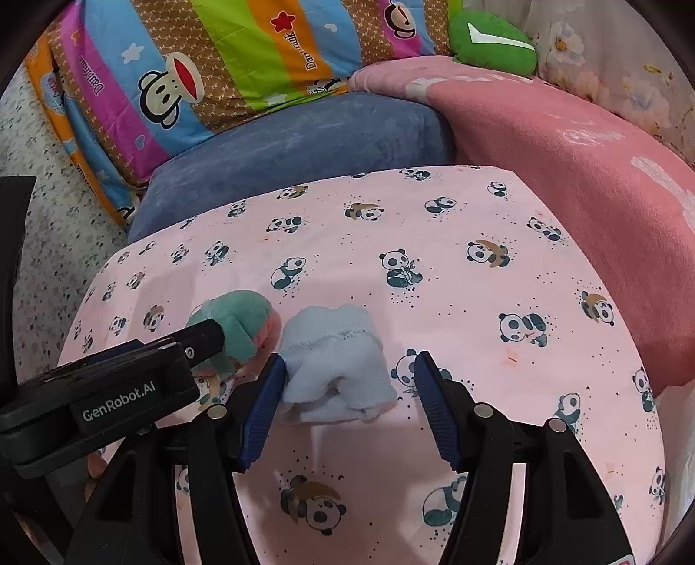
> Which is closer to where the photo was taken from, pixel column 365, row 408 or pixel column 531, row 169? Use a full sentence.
Of pixel column 365, row 408 and pixel column 531, row 169, the one in front from the camera's view is pixel column 365, row 408.
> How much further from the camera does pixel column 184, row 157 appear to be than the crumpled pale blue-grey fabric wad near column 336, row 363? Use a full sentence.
Relative to the crumpled pale blue-grey fabric wad near column 336, row 363, pixel column 184, row 157 is further back by 45.8 cm.
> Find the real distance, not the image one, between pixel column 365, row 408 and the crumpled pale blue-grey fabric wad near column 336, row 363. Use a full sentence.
A straight line from pixel column 365, row 408 to the crumpled pale blue-grey fabric wad near column 336, row 363 would be 2.7 cm long.
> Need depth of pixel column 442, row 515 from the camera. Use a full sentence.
The scene depth at pixel column 442, row 515 is 9.3 cm.
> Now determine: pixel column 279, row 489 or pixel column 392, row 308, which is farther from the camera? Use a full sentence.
In terms of distance to the camera, between pixel column 279, row 489 and pixel column 392, row 308 the larger belongs to pixel column 392, row 308.
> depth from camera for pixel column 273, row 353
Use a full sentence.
Pixel column 273, row 353 is at a depth of 11.5 cm.
